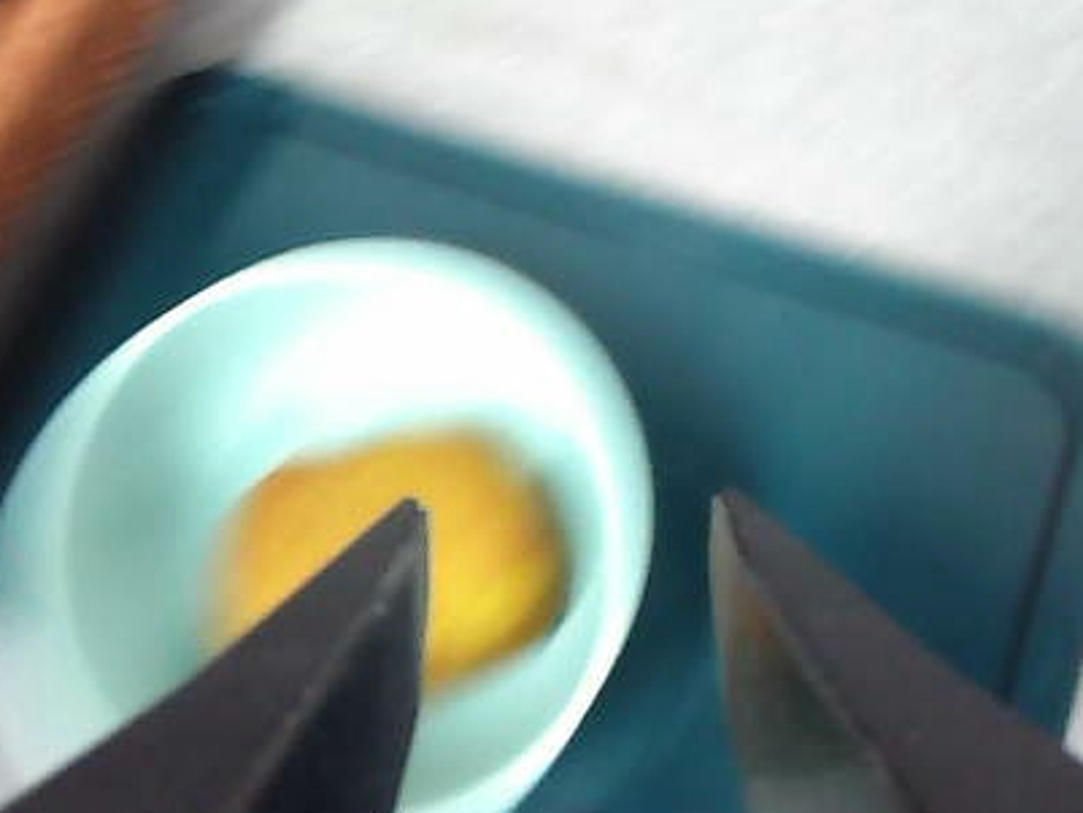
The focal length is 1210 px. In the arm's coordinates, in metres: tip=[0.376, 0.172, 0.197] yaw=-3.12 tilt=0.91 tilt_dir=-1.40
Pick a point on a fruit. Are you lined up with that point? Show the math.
Fruit: at (473, 552)
Where the gripper would land if it went straight down: (697, 757)
Error right in the picture ≈ -0.039 m
Error up in the picture ≈ 0.032 m
Picture right, in the arm's axes = (cos(yaw), sin(yaw)) = (cos(-3.12), sin(-3.12)) = (-1.000, -0.022)
Picture up, in the arm's axes = (-sin(yaw), cos(yaw)) = (0.022, -1.000)
Move = error right × picture right + error up × picture up = -0.039 × (-1.000, -0.022) + 0.032 × (0.022, -1.000) = (0.040, -0.031) m
Target = tip + move = (0.376, 0.172) + (0.040, -0.031) = (0.416, 0.141) m
Length of the move = √(0.040² + (-0.031)²) = 0.051 m
Lined up (within 0.02 m)? 0.051 ≥ 0.02, so no
